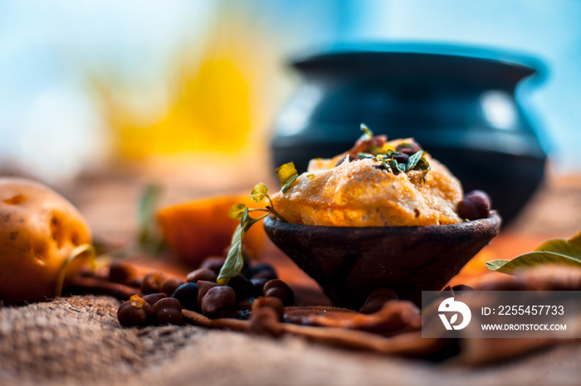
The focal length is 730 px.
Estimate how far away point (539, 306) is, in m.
0.199
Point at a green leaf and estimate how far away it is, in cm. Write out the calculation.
Position in the image: (236, 249)
Edge pixels: (222, 285), (247, 208)
Apparent size = √((247 − 222)² + (285 − 208)²) = 81 px
True size ≈ 2.5 cm
Depth = focal length × true size ÷ apparent size = 730 × 2.5 ÷ 81 = 22.5 cm
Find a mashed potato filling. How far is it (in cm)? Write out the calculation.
Position in the image: (370, 193)
Edge pixels: (272, 196), (461, 191)
Apparent size = √((461 − 272)² + (196 − 191)²) = 189 px
True size ≈ 5.7 cm
Depth = focal length × true size ÷ apparent size = 730 × 5.7 ÷ 189 = 22.0 cm
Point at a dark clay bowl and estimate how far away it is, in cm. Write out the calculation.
Position in the image: (382, 256)
Edge pixels: (277, 246), (496, 233)
Apparent size = √((496 − 277)² + (246 − 233)²) = 219 px
True size ≈ 6.5 cm
Depth = focal length × true size ÷ apparent size = 730 × 6.5 ÷ 219 = 21.7 cm
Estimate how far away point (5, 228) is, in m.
0.239
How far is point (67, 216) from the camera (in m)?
0.262
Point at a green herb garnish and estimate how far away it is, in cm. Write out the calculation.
Position in the image: (250, 221)
Edge pixels: (217, 282), (289, 162)
Apparent size = √((289 − 217)² + (282 − 162)²) = 140 px
True size ≈ 4.4 cm
Depth = focal length × true size ÷ apparent size = 730 × 4.4 ÷ 140 = 22.9 cm
